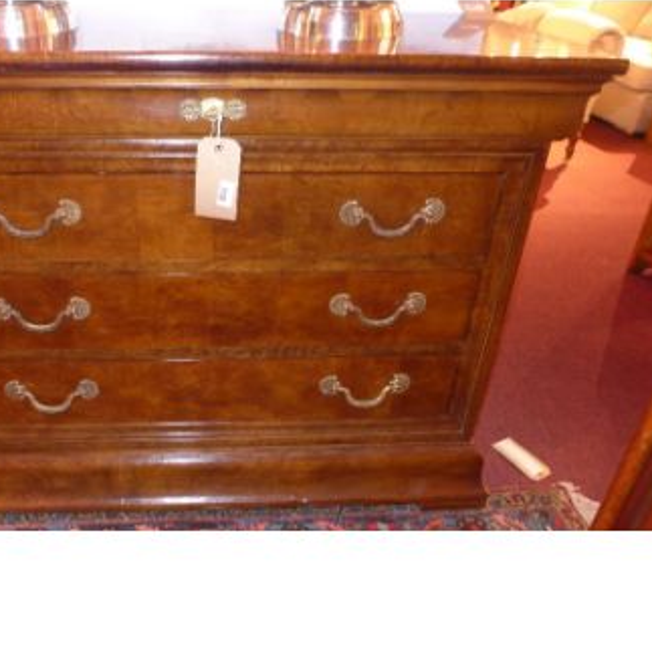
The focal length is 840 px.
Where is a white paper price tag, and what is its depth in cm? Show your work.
Position in the image: (216, 178)
Opposite edges: (214, 216), (221, 138)
Size in the image = √((221 − 214)² + (216 − 138)²) = 78 px
True size ≈ 11.6 cm
Distance = focal length × true size / size in the image = 840 × 11.6 / 78 = 124.9 cm
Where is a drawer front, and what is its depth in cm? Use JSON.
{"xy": [190, 237], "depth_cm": 131.0}
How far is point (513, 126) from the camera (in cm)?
124.0
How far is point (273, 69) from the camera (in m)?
1.16
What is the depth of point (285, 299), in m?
1.38
